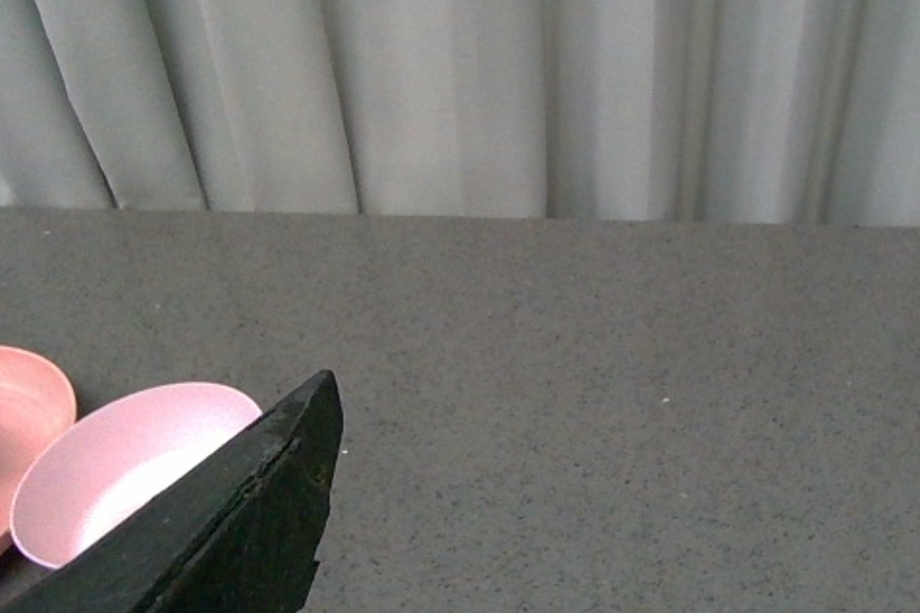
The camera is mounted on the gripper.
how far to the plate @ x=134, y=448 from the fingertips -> 45 centimeters
